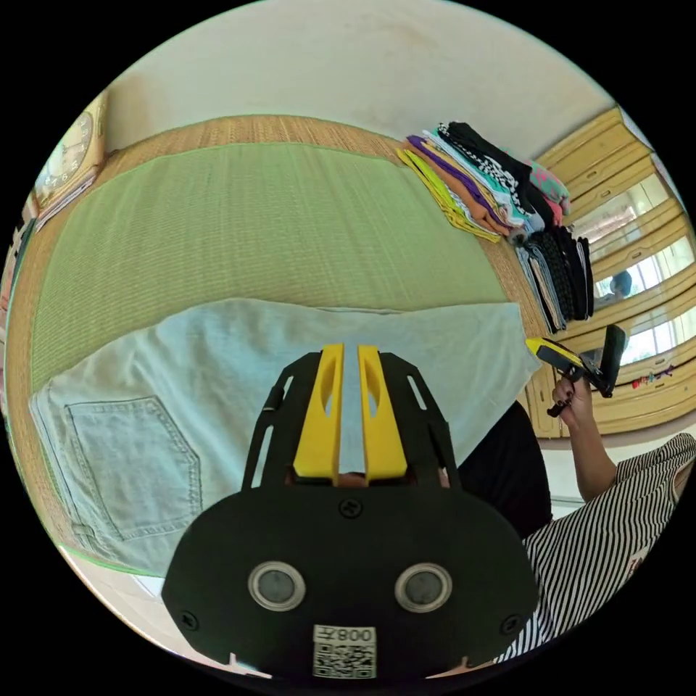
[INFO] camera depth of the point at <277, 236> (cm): 30.7
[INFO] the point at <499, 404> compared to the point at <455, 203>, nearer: point at <499, 404>
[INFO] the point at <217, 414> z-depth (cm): 20.9
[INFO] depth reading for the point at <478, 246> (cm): 57.2
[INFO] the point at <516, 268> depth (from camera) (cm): 70.3
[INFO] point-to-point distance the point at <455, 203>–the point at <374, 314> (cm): 56.2
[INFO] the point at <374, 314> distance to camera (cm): 32.8
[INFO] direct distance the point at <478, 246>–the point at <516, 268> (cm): 33.7
